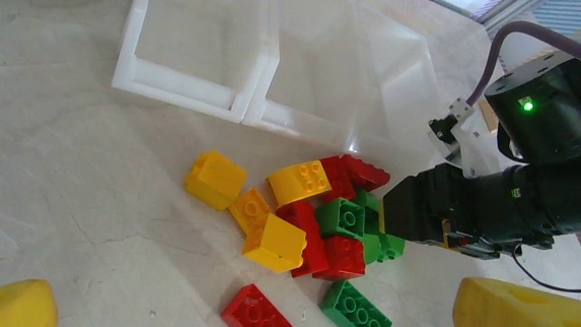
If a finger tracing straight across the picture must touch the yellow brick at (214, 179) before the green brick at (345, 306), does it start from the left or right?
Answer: Left.
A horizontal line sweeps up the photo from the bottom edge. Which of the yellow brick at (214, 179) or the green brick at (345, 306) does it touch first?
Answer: The green brick.
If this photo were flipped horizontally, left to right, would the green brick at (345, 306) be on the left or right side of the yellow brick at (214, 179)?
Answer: Left.
